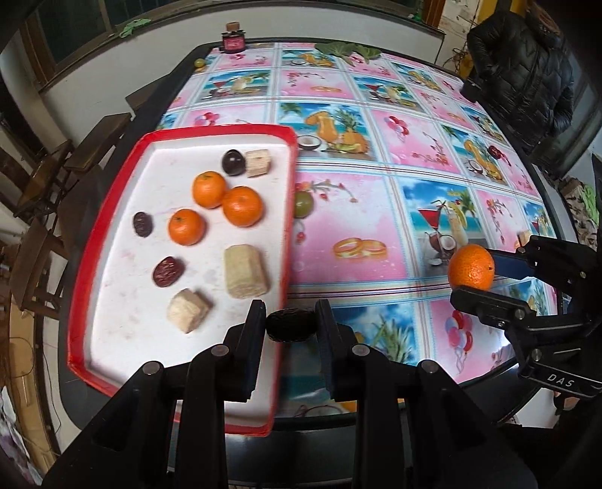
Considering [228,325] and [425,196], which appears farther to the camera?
[425,196]

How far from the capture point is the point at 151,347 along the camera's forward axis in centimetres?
16.5

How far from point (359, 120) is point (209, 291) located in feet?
1.001

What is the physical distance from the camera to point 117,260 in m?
0.197

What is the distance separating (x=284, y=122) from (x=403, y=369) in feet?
1.034

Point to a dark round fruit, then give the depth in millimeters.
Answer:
[233,163], 222 millimeters

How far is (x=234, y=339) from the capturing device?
9.1 centimetres

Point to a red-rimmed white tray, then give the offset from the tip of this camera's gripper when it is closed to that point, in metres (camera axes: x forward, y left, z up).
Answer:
[113,263], offset (0.065, 0.188, 0.016)

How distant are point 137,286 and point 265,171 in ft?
0.579

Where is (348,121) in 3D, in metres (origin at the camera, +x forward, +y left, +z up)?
(0.296, -0.086, 0.183)

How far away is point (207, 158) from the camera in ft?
0.833

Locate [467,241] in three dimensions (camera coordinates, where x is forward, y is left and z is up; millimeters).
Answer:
(221, -216, 6)

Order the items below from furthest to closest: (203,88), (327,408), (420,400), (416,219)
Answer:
1. (203,88)
2. (416,219)
3. (327,408)
4. (420,400)

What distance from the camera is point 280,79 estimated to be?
350 mm

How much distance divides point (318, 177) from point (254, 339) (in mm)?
201

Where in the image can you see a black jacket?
[527,75]

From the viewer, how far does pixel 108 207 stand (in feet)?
0.653

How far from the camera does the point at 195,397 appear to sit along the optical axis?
0.176 feet

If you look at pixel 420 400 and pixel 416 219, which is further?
pixel 416 219

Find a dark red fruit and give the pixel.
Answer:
[495,152]

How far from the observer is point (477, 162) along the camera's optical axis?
0.286 meters

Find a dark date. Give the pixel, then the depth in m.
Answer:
[290,325], 0.115 m
